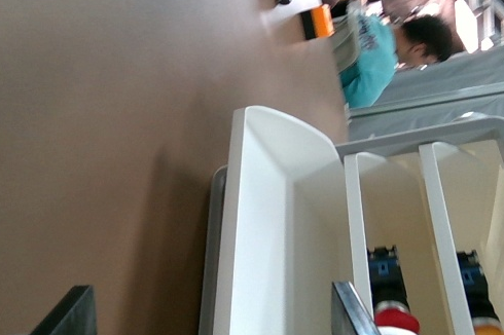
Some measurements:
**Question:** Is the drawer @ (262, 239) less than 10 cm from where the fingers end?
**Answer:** no

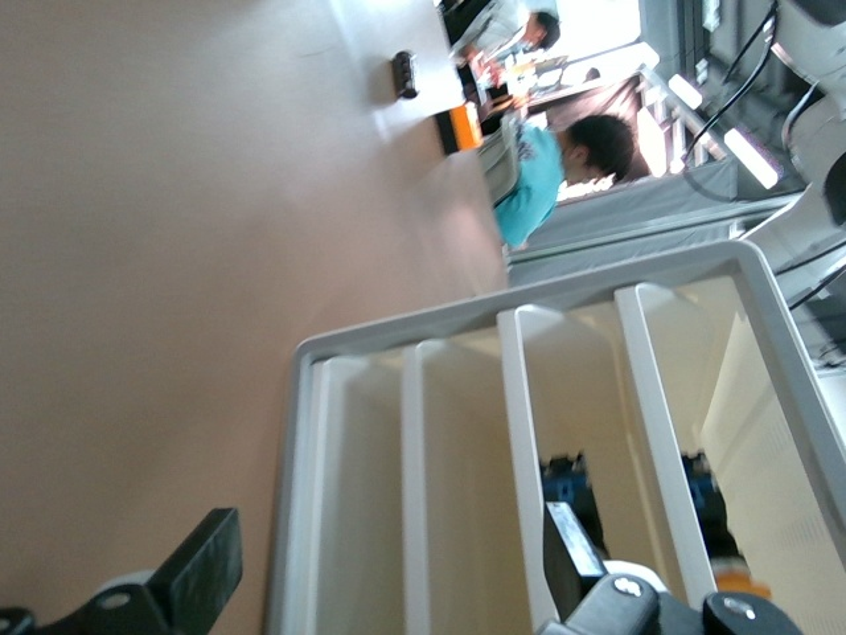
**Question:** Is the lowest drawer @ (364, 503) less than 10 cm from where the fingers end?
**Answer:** no

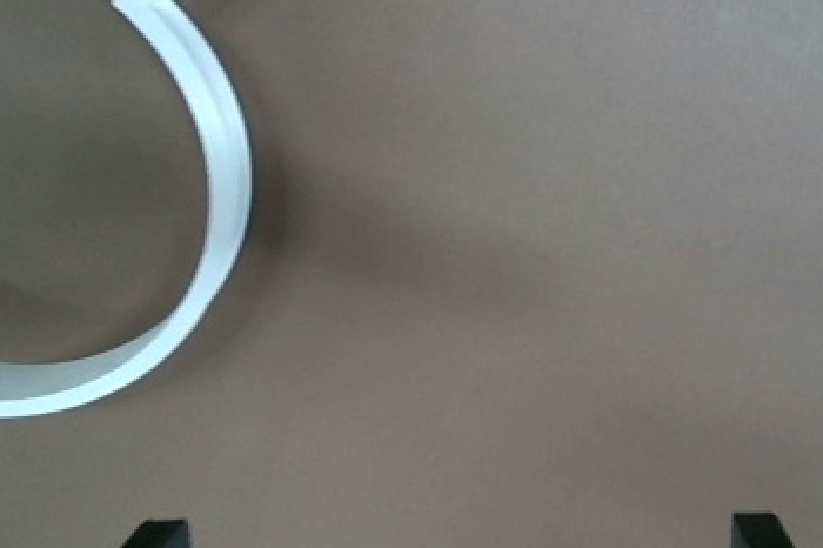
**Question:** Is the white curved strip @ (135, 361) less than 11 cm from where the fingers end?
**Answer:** no

